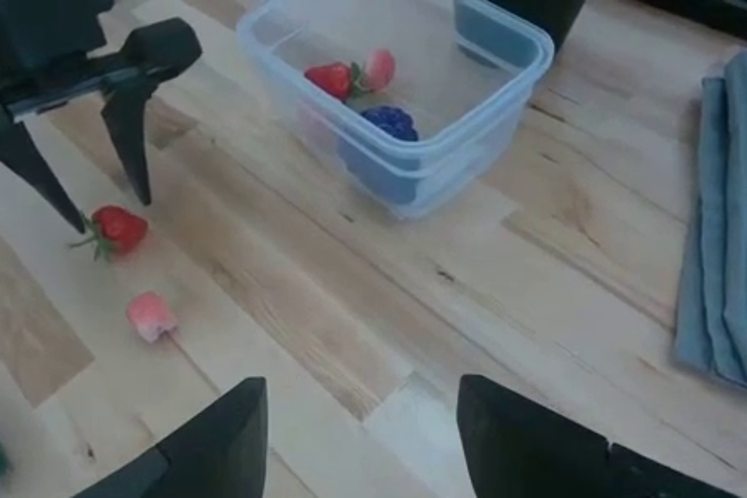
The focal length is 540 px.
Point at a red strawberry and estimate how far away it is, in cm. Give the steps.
Location: (117, 227)
Endpoints: (86, 222), (135, 246)
Size in the image = √((135 − 86)² + (246 − 222)²) = 55 px
Physical size ≈ 3.6 cm
Depth = focal length × physical size ÷ size in the image = 540 × 3.6 ÷ 55 = 35.3 cm
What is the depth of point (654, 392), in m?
0.281
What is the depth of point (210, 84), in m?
0.452
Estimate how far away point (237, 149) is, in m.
0.410
